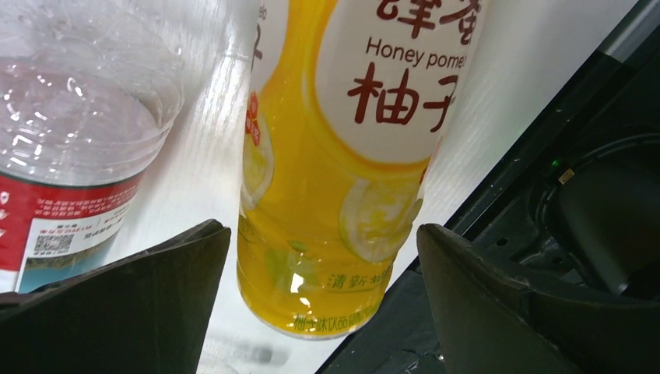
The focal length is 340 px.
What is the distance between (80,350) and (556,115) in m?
0.180

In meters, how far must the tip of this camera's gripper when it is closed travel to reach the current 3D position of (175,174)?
0.083

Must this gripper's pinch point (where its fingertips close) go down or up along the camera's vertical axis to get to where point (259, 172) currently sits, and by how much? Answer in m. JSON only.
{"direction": "up", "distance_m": 0.022}

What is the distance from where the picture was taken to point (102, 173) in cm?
10.7

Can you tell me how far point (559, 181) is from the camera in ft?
0.507

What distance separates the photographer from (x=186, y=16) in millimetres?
127

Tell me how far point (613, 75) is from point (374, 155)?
0.390 feet

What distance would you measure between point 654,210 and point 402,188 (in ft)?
0.319

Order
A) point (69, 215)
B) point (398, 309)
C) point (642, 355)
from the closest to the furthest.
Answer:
point (642, 355)
point (69, 215)
point (398, 309)

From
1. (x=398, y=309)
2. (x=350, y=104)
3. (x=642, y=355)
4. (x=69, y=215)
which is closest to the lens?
(x=642, y=355)

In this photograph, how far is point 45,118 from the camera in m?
0.092

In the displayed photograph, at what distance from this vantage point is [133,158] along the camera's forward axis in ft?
0.374

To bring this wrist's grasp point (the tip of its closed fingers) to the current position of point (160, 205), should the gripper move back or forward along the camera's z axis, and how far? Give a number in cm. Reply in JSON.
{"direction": "forward", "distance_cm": 3.6}

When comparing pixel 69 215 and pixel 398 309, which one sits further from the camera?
pixel 398 309

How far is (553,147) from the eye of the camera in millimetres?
156

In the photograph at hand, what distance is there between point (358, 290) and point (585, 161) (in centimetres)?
12.1

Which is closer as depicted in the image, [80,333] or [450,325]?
[80,333]

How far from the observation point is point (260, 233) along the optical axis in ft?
0.370

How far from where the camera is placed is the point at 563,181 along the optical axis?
153 mm

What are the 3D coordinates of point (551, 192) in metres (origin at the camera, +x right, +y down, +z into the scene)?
(0.106, 0.003, 0.157)

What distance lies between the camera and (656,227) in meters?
0.116

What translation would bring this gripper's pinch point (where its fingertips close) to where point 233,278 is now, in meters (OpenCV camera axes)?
(-0.060, 0.044, 0.075)

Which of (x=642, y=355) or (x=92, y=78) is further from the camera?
(x=92, y=78)

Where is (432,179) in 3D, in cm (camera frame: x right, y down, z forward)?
(5.3, -0.3, 17.0)

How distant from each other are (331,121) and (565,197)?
123 mm

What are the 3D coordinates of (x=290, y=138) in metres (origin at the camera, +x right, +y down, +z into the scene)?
(-0.010, -0.013, 0.096)

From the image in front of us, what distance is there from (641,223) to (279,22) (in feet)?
0.467
